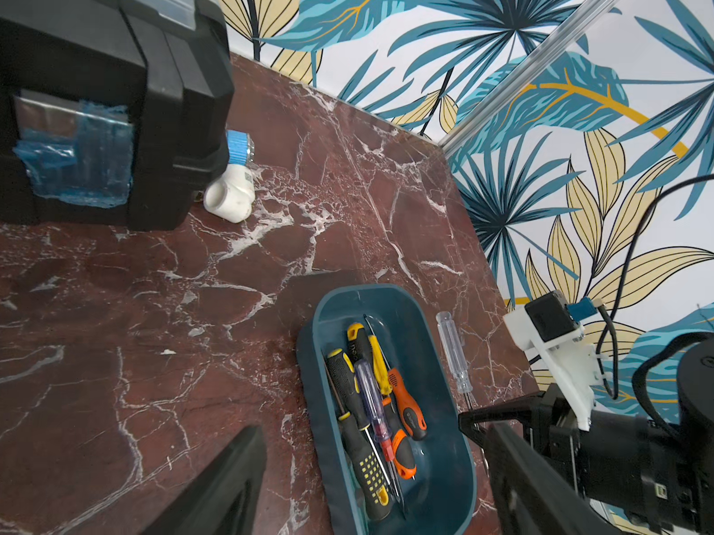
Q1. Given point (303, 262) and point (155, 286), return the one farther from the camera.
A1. Point (303, 262).

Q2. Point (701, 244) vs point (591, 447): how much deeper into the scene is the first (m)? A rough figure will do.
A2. 0.26 metres.

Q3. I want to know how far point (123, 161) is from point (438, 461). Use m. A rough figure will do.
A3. 0.41 metres.

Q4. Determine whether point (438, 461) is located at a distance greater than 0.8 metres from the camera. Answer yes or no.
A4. No.

